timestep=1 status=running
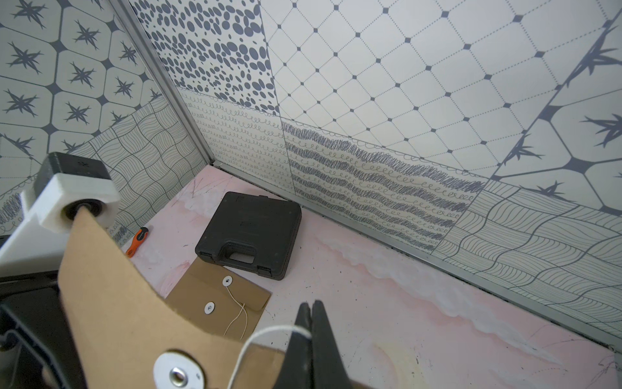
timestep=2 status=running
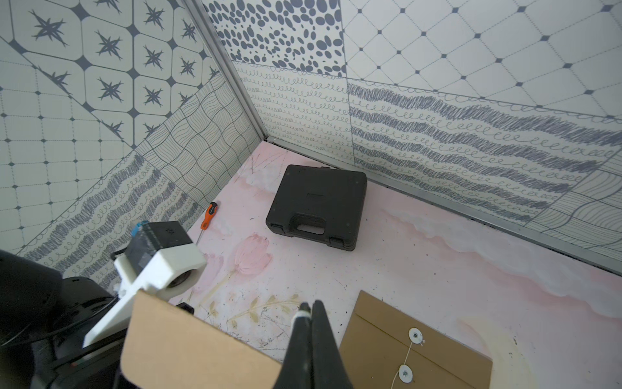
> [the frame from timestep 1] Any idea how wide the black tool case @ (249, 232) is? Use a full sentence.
The span of the black tool case @ (249, 232) from edge to edge is 23.6 cm.
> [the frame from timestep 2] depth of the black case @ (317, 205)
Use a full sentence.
The black case @ (317, 205) sits 54.6 cm from the camera.
